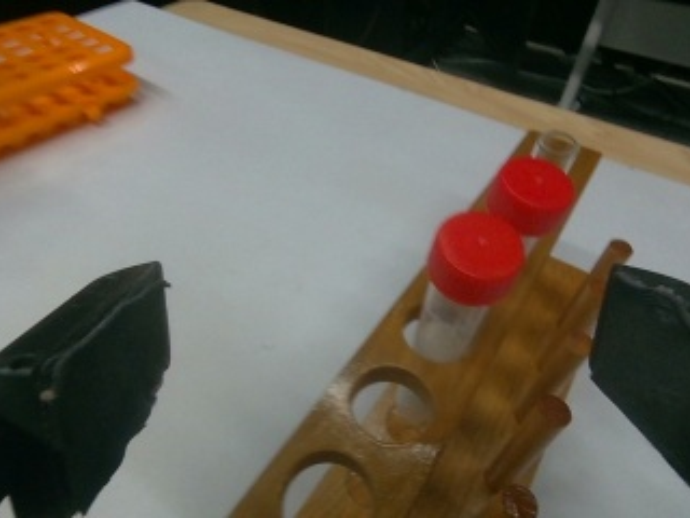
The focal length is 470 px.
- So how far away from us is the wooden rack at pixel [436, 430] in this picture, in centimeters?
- 12.3 cm
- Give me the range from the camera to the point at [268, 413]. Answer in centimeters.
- 21.4 cm
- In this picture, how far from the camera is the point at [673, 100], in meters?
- 1.728 m
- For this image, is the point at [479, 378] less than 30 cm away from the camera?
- yep
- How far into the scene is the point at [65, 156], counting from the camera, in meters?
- 0.348 m
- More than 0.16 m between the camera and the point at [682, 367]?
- nope
